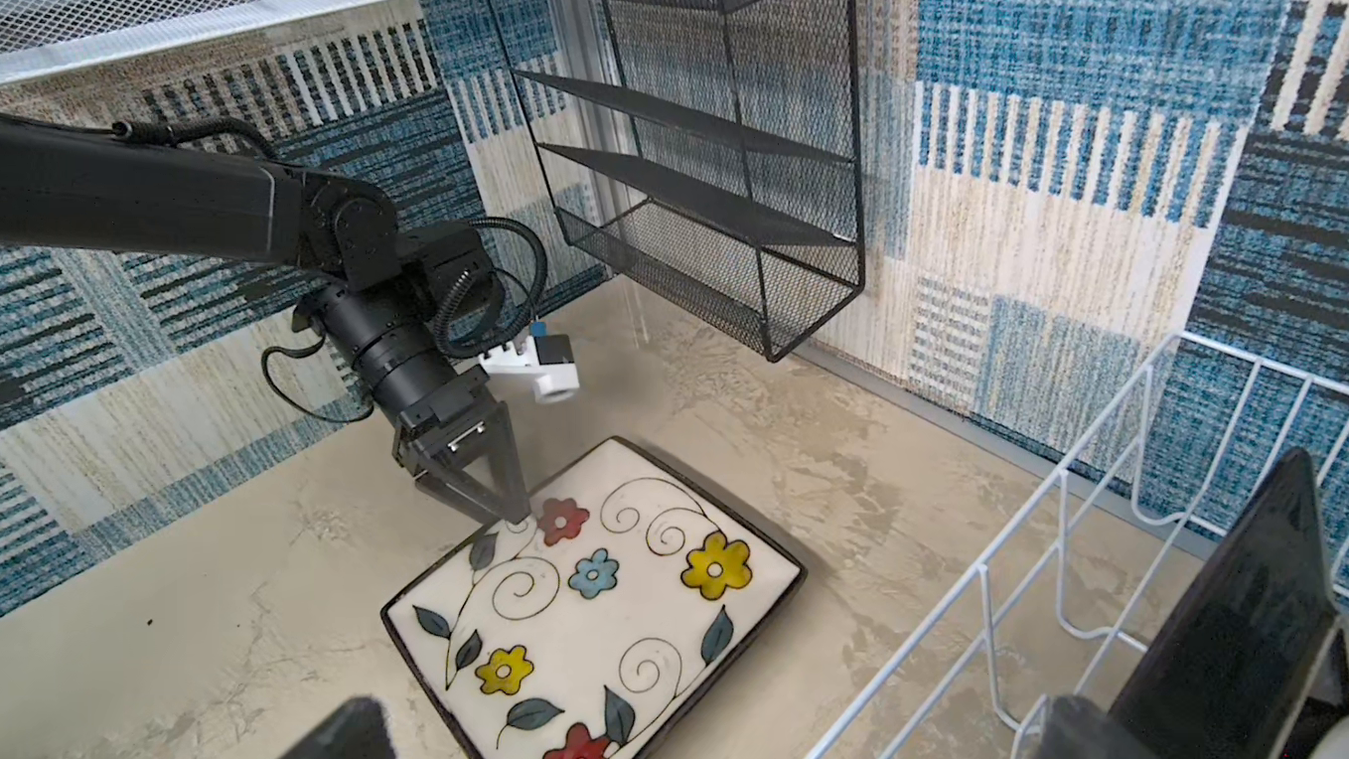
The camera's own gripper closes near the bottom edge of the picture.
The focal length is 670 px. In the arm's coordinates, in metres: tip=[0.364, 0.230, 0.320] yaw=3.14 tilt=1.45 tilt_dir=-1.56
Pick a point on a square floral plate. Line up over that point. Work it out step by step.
Square floral plate: pixel (600, 650)
Spot straight below the gripper: below the picture
Offset right in the picture: about -0.107 m
Offset up in the picture: about 0.211 m
Picture right, in the arm's axes = (cos(yaw), sin(yaw)) = (cos(3.14), sin(3.14)) = (-1.000, 0.002)
Picture up, in the arm's axes = (-sin(yaw), cos(yaw)) = (-0.002, -1.000)
Move = offset right * picture right + offset up * picture up = -0.107 * (-1.000, 0.002) + 0.211 * (-0.002, -1.000) = (0.107, -0.211) m
Goal = tip + move = (0.364, 0.230) + (0.107, -0.211) = (0.471, 0.019) m
Length of the move = sqrt(0.107^2 + (-0.211)^2) = 0.237 m
Lined up to begin with (within 0.02 m)? 0.237 >= 0.02, so no
